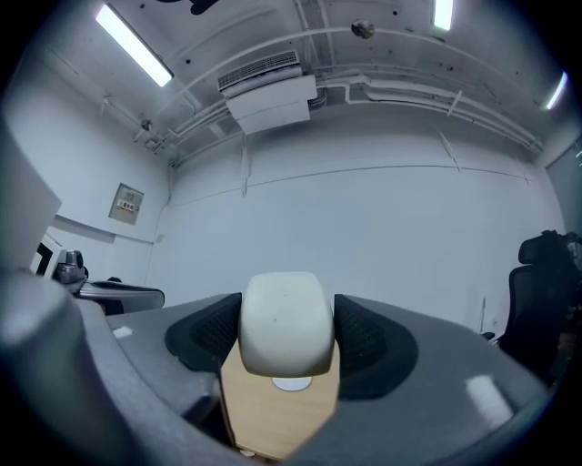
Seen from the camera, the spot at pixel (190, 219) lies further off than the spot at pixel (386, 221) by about 2.2 feet.
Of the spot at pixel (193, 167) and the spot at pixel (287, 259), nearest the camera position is the spot at pixel (287, 259).
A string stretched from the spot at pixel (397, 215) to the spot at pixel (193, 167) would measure 9.9 feet.
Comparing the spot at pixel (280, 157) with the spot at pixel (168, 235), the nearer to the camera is the spot at pixel (280, 157).
